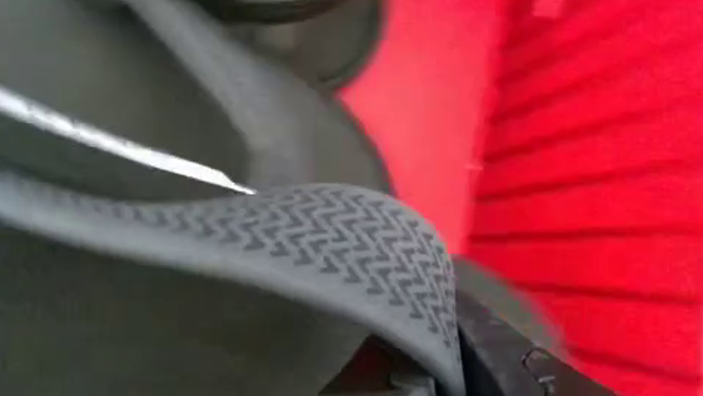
What's the depth to the spot at (169, 106)? 0.19 m.
Need depth of the spot at (565, 330) from the camera. 0.25 m.
From the viewpoint of this shot, is the spot at (550, 313) under 0.1 m away? True or false? False.
Can you tell if the spot at (459, 300) is closer to the camera than the spot at (481, 199)? True or false? True.
Which of the two, the spot at (374, 117) or the spot at (177, 27), is further from the camera? The spot at (374, 117).
